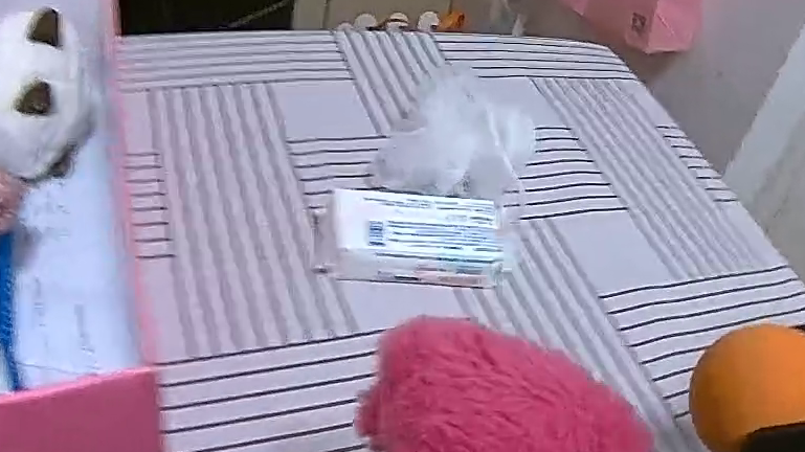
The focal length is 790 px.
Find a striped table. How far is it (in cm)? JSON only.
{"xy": [610, 263], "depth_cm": 41.3}
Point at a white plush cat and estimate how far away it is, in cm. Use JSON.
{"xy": [27, 93], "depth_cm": 29.2}
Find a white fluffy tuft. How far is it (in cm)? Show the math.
Position in the image: (455, 143)
Opposite edges: (400, 120), (523, 168)
Apparent size = √((523 - 400)² + (168 - 120)²) = 132 px
Real size ≈ 6.7 cm
Depth = focal length × real size / apparent size = 790 × 6.7 / 132 = 40.1 cm
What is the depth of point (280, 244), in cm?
35.5
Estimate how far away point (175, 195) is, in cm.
35.7
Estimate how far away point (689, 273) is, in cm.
42.7
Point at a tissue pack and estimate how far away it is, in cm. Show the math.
Position in the image: (416, 248)
Opposite edges: (414, 281), (419, 195)
Apparent size = √((419 - 414)² + (281 - 195)²) = 86 px
Real size ≈ 4.1 cm
Depth = focal length × real size / apparent size = 790 × 4.1 / 86 = 37.7 cm
